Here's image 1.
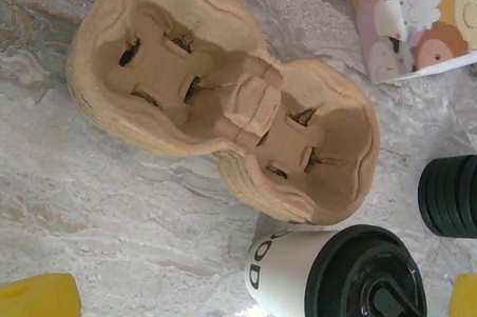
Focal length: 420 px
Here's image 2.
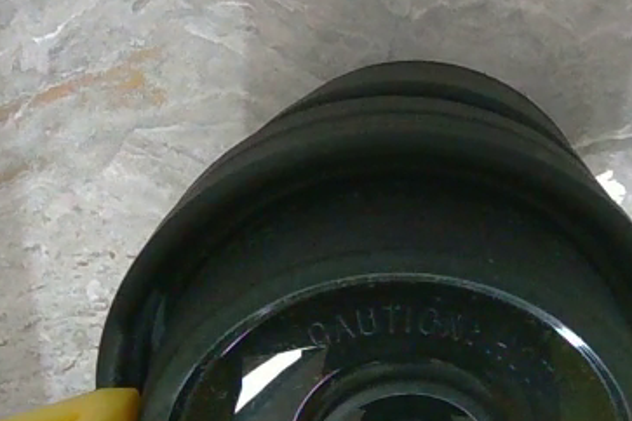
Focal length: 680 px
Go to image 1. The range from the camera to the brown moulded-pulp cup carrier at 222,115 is 0.257 m.
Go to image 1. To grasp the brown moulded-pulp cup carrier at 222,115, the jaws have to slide left.
